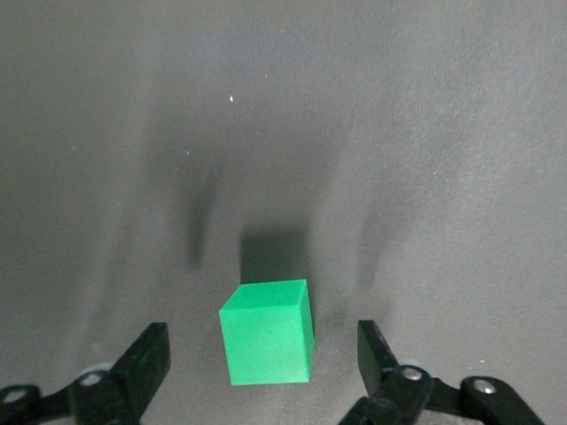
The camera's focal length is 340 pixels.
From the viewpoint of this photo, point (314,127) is 16.4 centimeters away.
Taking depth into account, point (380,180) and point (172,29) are 12.5 centimeters apart.
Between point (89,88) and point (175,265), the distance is 10.2 centimeters.
